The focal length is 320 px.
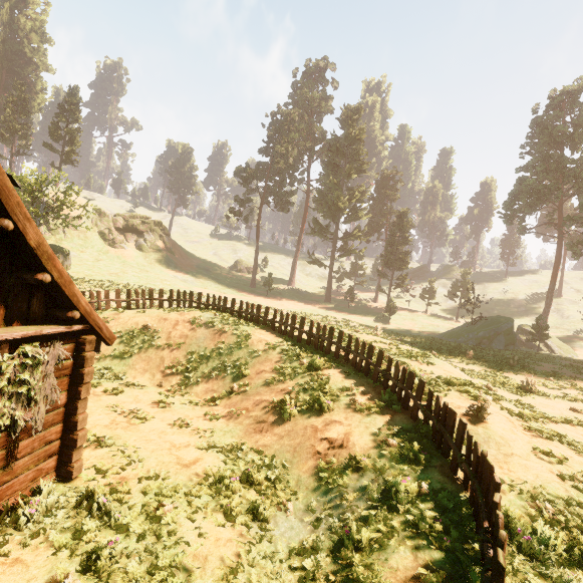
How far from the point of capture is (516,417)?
11238 millimetres

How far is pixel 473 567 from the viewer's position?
5124mm

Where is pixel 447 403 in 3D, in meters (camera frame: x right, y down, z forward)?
(4.05, 2.93, 8.62)

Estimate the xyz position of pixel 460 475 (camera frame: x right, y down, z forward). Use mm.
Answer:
(3879, 4236, 7644)

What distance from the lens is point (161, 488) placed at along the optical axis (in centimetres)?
765

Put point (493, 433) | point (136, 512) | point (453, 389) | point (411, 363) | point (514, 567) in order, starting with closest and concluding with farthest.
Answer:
point (514, 567) → point (136, 512) → point (493, 433) → point (453, 389) → point (411, 363)

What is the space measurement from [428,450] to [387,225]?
50178 mm

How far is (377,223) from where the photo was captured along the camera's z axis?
186 feet

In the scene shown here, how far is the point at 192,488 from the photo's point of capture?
777 centimetres

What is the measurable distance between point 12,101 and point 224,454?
6927 cm

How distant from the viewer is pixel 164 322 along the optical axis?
17753 mm

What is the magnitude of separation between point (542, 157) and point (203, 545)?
46254mm

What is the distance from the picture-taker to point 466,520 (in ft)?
20.6

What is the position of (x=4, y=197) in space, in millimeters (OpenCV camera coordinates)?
(-4703, -1548, 5056)

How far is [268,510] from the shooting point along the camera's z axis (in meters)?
7.58

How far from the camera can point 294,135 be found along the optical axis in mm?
52574

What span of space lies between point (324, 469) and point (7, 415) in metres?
7.17

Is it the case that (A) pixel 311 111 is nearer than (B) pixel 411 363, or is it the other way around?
(B) pixel 411 363

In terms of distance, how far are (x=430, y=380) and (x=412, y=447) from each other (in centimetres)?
470

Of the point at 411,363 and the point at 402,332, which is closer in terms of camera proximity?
the point at 411,363

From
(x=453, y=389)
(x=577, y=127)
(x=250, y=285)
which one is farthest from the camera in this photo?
(x=250, y=285)

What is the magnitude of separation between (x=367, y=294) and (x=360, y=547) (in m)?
62.9

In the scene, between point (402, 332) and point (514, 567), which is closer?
point (514, 567)
